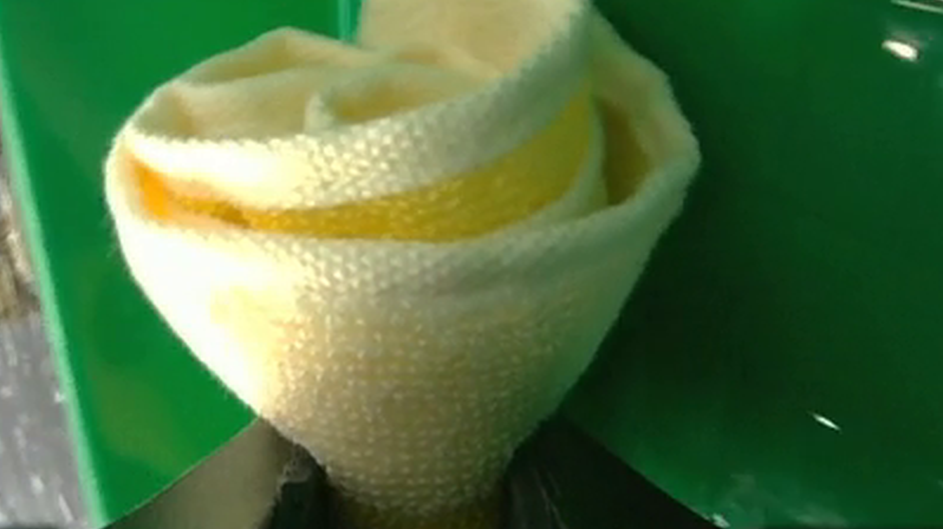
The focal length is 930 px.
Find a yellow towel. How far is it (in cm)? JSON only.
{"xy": [395, 230], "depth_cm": 8.1}
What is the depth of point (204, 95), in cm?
9.7
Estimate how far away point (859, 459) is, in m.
0.114
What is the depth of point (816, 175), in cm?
10.6
